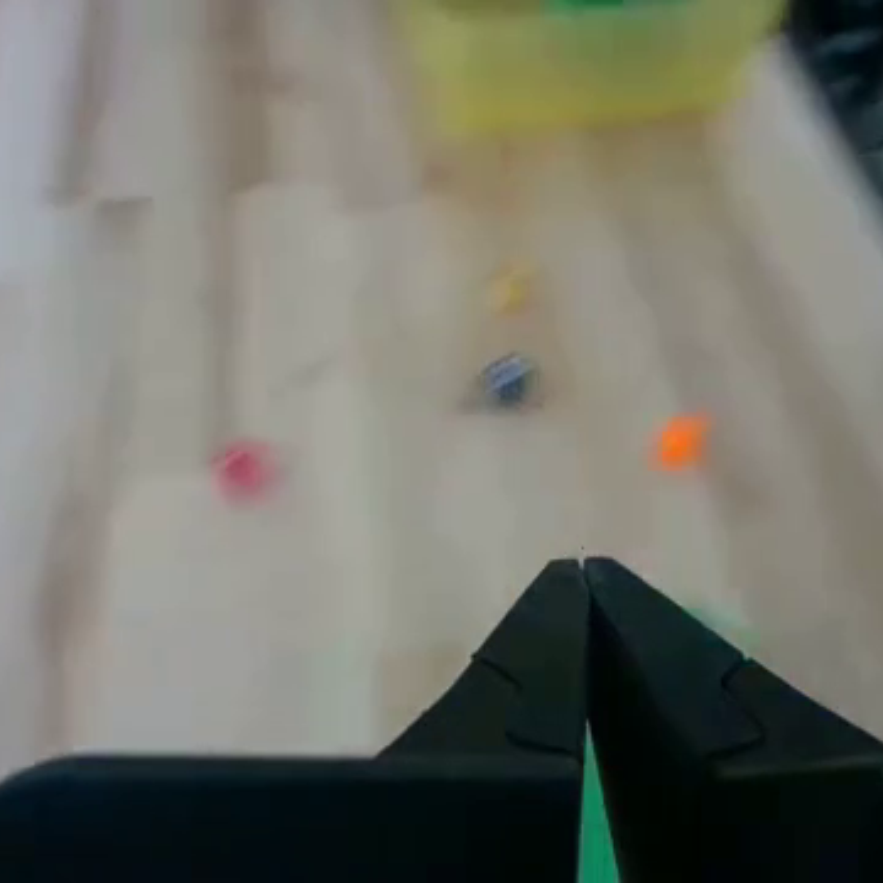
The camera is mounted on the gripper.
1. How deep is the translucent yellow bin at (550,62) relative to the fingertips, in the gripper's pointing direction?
33.7 cm
